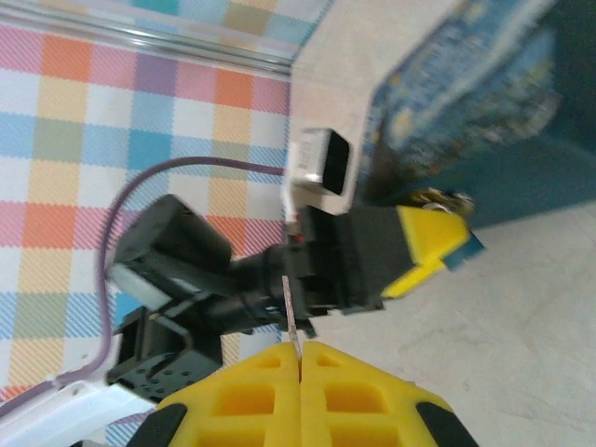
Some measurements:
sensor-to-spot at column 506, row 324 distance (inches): 10.6
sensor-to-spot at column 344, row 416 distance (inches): 2.4
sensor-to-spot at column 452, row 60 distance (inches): 8.5
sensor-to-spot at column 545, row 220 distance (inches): 9.7
